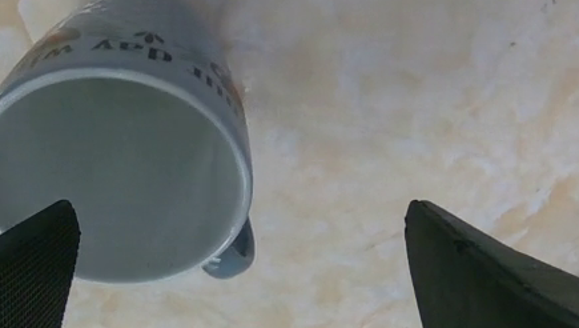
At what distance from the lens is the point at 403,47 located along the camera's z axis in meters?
0.220

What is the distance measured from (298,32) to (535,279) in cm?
13.8

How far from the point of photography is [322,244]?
0.911ft

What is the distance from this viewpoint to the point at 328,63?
221mm

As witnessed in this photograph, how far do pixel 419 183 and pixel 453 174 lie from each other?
1.5 cm

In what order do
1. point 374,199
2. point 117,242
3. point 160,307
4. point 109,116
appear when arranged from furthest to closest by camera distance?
point 160,307, point 374,199, point 109,116, point 117,242

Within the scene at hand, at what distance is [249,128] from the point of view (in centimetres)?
23.5

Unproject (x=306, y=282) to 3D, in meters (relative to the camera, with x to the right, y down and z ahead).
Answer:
(0.008, 0.059, 0.292)

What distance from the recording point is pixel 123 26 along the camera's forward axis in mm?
138

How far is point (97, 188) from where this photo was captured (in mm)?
171

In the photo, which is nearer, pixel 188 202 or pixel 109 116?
pixel 188 202

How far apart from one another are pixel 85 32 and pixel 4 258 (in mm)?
58

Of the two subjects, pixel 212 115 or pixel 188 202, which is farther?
pixel 188 202

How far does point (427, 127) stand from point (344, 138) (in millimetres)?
35

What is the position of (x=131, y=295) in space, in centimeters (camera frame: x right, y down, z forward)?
(-8.0, 6.6, 28.6)

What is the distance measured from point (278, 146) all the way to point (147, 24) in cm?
10.8

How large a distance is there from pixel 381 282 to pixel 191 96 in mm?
199

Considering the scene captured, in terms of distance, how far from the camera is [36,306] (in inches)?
4.50

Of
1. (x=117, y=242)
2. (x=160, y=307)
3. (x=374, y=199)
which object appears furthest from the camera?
(x=160, y=307)

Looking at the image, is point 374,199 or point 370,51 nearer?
point 370,51

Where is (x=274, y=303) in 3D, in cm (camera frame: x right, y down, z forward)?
(-0.8, 7.1, 29.9)

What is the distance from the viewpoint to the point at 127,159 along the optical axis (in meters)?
0.183

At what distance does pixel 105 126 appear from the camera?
0.186 meters
